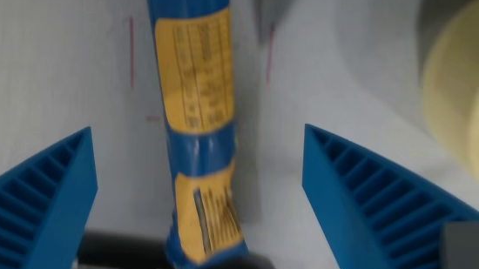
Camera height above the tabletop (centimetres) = 24.2
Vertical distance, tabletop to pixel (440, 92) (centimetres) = 2.0
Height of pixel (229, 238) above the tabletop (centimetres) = 2.6
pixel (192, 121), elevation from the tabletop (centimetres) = 3.4
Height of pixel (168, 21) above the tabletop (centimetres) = 3.2
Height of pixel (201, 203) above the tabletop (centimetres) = 3.2
